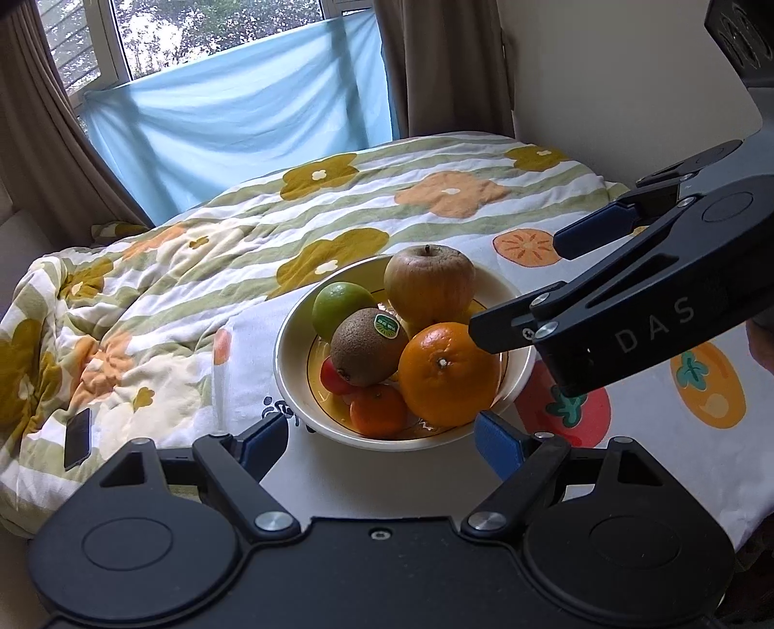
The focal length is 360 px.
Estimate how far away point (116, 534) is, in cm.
4.7
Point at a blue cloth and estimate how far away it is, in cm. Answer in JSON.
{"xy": [181, 134], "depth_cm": 115.9}
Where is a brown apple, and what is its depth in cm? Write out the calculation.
Location: (428, 280)
Edge pixels: (387, 296), (474, 271)
Size in the image = sqrt((474 - 387)^2 + (296 - 271)^2) = 91 px
Physical size: about 7.0 cm
Depth = focal length * physical size / size in the image = 360 * 7.0 / 91 = 27.7 cm
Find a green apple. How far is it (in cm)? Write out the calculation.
Location: (337, 300)
Edge pixels: (312, 325), (362, 287)
Size in the image = sqrt((362 - 312)^2 + (325 - 287)^2) = 63 px
Physical size: about 4.9 cm
Depth = focal length * physical size / size in the image = 360 * 4.9 / 63 = 28.0 cm
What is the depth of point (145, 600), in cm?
3.4
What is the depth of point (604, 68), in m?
0.731
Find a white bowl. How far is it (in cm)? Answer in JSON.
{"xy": [296, 337], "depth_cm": 29.2}
